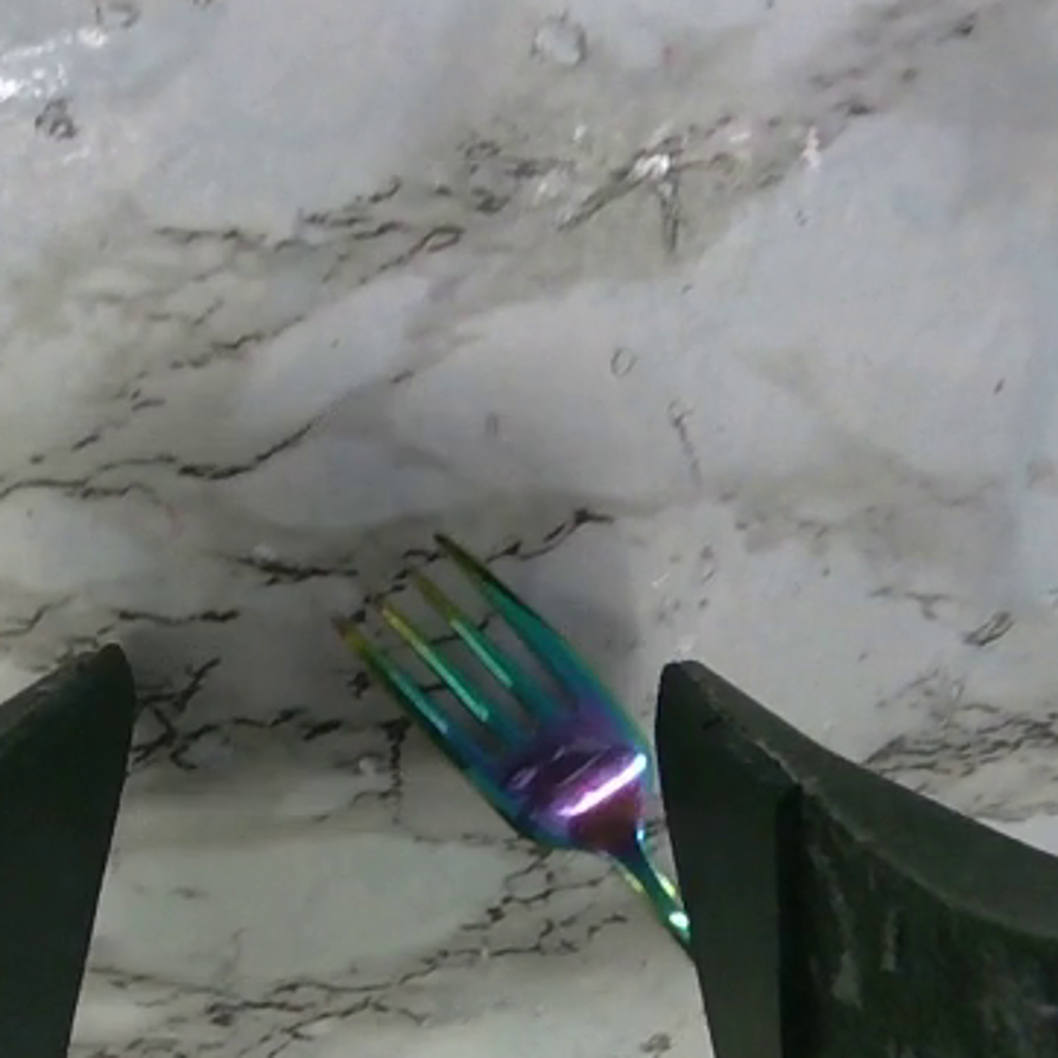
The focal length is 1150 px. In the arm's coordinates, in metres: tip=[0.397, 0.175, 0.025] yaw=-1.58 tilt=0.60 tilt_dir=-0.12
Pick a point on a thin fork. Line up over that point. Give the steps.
Thin fork: pixel (545, 740)
Where the gripper would land: (385, 664)
Error right in the picture: about 0.022 m
Error up in the picture: about -0.012 m
Picture right, in the arm's axes = (cos(yaw), sin(yaw)) = (cos(-1.58), sin(-1.58)) = (-0.009, -1.000)
Picture up, in the arm's axes = (-sin(yaw), cos(yaw)) = (1.000, -0.009)
Move = error right * picture right + error up * picture up = 0.022 * (-0.009, -1.000) + (-0.012) * (1.000, -0.009) = (-0.012, -0.022) m
Target = tip + move = (0.397, 0.175) + (-0.012, -0.022) = (0.385, 0.153) m
Distance to move = sqrt((-0.012)^2 + (-0.022)^2) = 0.025 m
Lined up before the move (within 0.02 m)? 0.025 >= 0.02, so no
